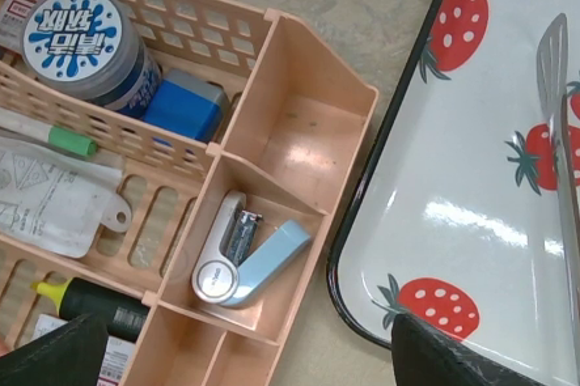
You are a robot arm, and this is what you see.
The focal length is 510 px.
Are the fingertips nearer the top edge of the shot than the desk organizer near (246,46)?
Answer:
no
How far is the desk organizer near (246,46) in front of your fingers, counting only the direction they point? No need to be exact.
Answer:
about 21 cm
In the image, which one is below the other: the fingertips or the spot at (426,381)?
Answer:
the spot at (426,381)
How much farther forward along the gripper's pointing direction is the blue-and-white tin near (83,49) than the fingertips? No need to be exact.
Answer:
about 19 cm
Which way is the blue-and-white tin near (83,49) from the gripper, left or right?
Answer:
left
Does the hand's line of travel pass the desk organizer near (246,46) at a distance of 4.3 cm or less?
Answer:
yes
